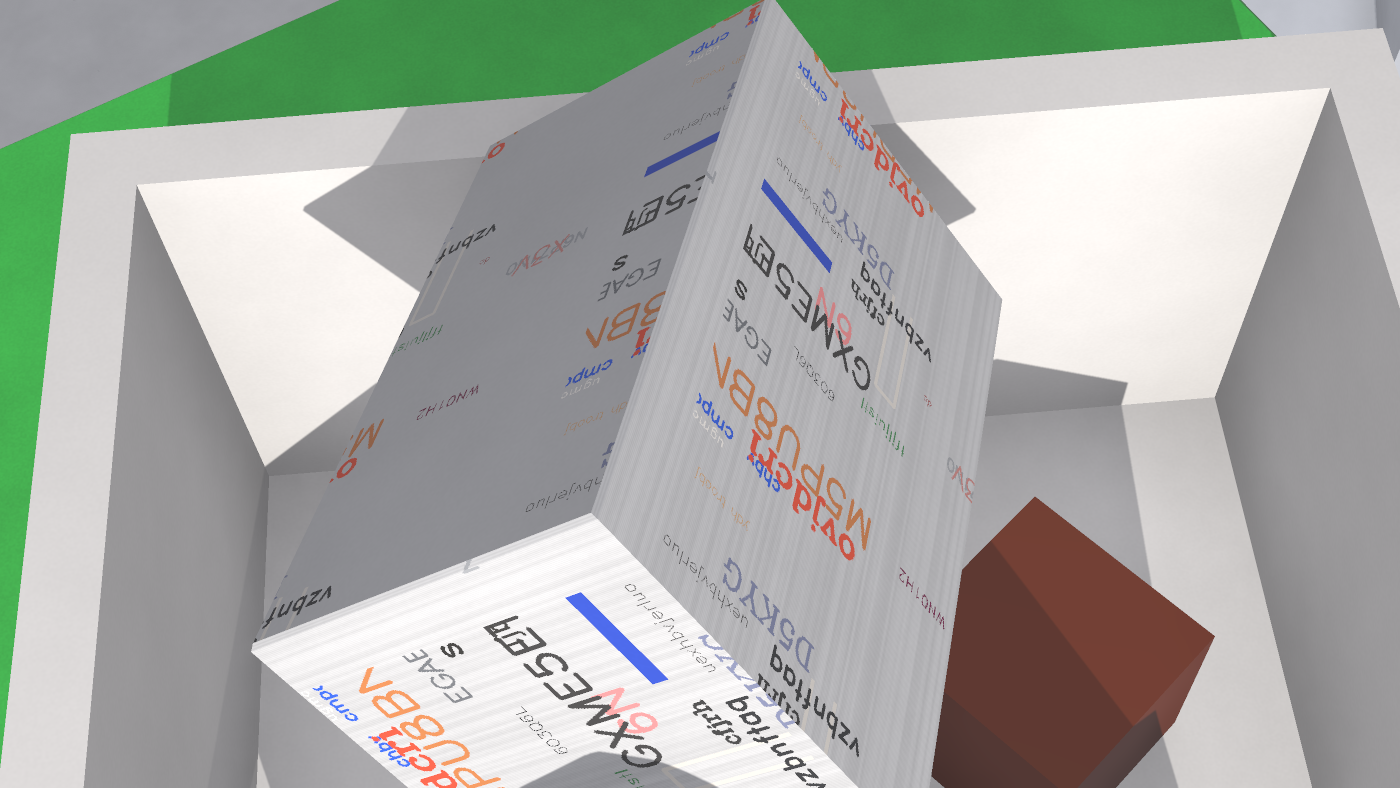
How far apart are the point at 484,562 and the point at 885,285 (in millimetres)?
107

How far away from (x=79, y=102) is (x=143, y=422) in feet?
4.651

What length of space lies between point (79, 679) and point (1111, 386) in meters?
0.255

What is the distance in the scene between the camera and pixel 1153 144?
0.394 m

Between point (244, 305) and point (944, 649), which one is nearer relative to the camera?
point (944, 649)

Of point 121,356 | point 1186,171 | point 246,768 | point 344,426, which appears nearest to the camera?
point 121,356

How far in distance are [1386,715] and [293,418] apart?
247mm

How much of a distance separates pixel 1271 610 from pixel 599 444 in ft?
0.777

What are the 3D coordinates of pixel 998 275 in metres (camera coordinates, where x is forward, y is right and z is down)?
(0.430, 0.065, -0.026)

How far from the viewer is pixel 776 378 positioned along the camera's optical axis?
304 millimetres

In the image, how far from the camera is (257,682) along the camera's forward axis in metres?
0.449

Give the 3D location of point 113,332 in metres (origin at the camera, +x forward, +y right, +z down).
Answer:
(0.363, -0.108, -0.011)

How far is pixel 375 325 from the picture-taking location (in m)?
0.428

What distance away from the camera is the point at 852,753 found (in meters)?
0.286

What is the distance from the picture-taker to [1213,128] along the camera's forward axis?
15.41 inches

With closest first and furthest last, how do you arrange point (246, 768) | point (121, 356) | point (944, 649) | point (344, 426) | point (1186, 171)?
point (944, 649) < point (121, 356) < point (1186, 171) < point (246, 768) < point (344, 426)

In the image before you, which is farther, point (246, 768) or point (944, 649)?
point (246, 768)

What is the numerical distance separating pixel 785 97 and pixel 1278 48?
0.373 feet

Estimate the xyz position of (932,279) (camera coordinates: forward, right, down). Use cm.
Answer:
(35.9, 4.2, -2.1)

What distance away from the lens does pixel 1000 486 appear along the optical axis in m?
0.472

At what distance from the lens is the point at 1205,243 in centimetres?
42.6

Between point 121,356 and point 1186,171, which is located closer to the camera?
point 121,356

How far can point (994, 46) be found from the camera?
548 mm
